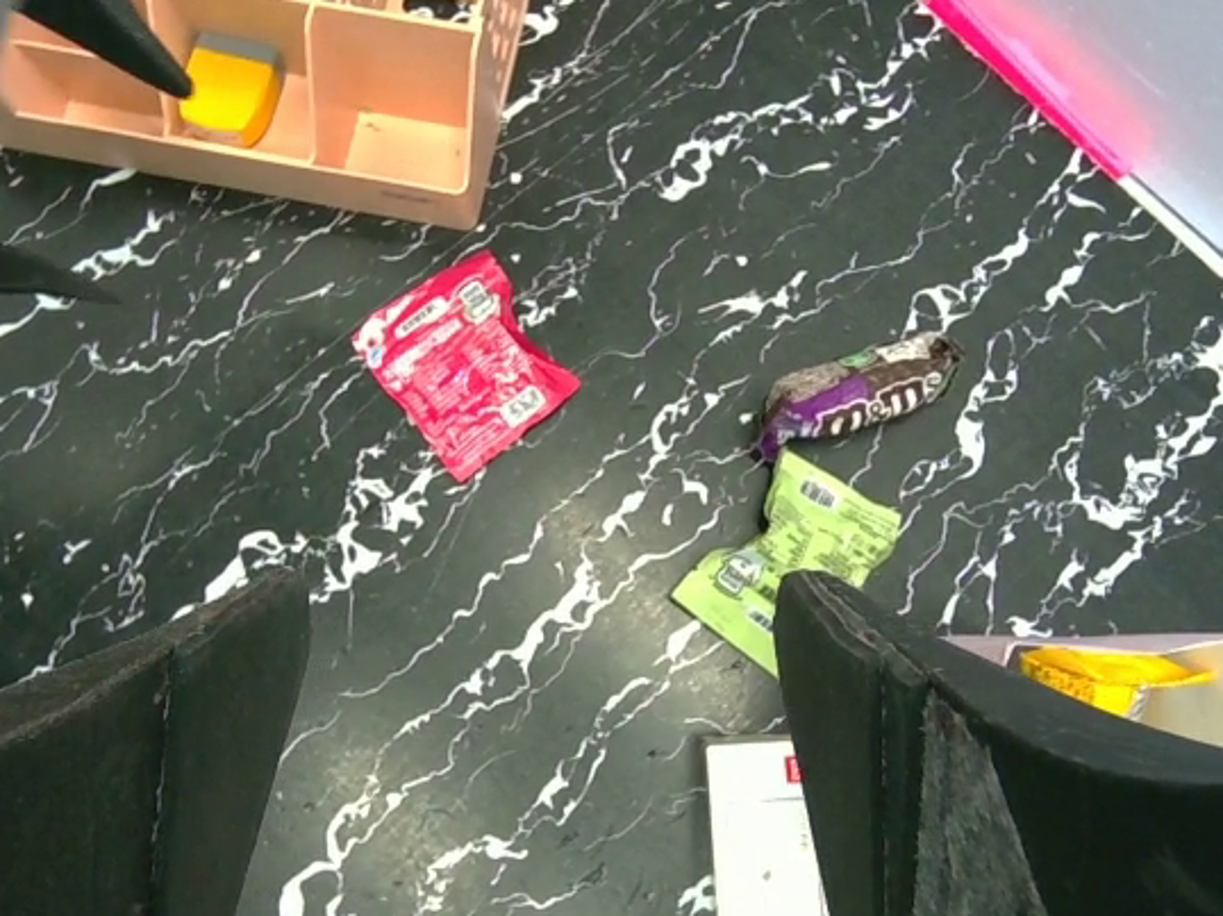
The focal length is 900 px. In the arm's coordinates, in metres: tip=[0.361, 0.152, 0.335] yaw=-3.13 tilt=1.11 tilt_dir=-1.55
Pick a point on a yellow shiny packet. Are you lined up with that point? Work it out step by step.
Yellow shiny packet: at (1108, 680)
Spot straight below the gripper: (575, 659)
Error right in the image ≈ 0.179 m
Error up in the image ≈ -0.015 m
Image right, in the arm's axes = (cos(yaw), sin(yaw)) = (cos(-3.13), sin(-3.13)) = (-1.000, -0.012)
Image up, in the arm's axes = (-sin(yaw), cos(yaw)) = (0.012, -1.000)
Move = error right × image right + error up × image up = 0.179 × (-1.000, -0.012) + (-0.015) × (0.012, -1.000) = (-0.179, 0.013) m
Goal = tip + move = (0.361, 0.152) + (-0.179, 0.013) = (0.182, 0.165) m
Distance to move = √((-0.179)² + 0.013²) = 0.179 m
Lined up (within 0.02 m)? 0.179 ≥ 0.02, so no
